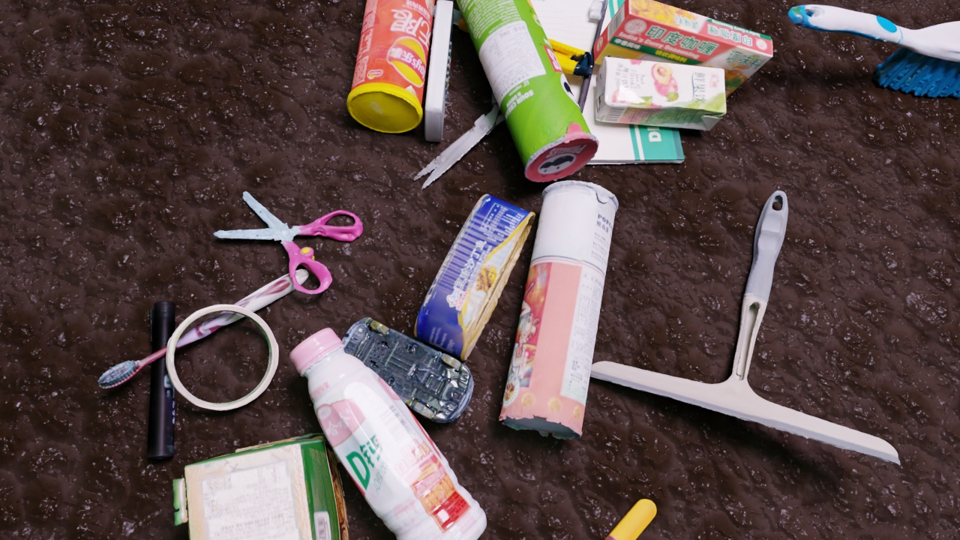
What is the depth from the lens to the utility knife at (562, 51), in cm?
71.2
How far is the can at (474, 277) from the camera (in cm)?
59.8
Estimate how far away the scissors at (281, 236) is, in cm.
62.5
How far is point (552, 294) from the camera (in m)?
0.560
